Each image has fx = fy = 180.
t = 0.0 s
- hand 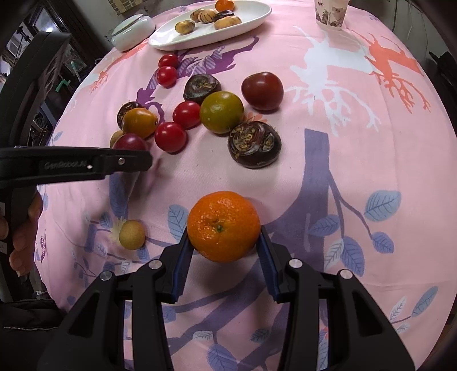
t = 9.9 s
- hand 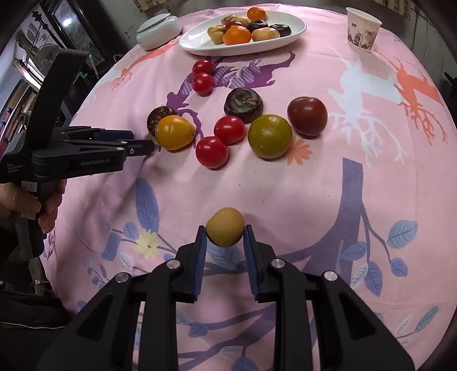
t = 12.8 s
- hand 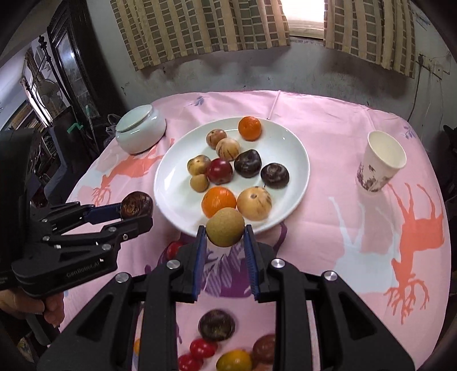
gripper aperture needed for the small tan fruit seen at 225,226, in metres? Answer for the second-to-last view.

0.027

